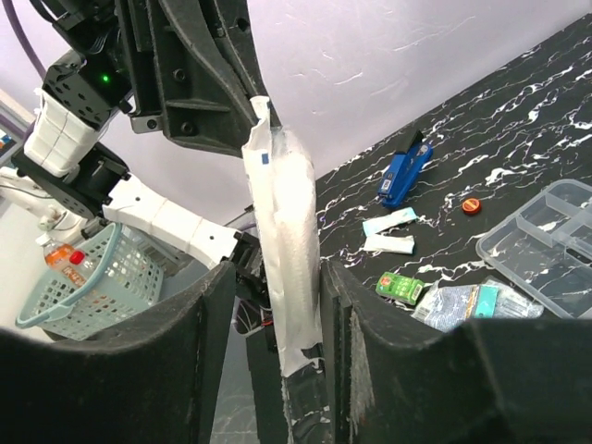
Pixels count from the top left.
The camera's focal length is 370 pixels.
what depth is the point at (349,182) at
Estimated at 754 mm.

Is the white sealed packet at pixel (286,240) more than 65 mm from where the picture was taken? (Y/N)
Y

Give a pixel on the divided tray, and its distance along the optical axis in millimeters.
(546,231), 462 mm

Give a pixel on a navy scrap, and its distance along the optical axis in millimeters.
I don't see the navy scrap anywhere in the frame.

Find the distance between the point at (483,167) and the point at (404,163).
They're about 126 mm apart.

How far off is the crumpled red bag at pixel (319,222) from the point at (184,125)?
No crumpled red bag in view, so I can't say.

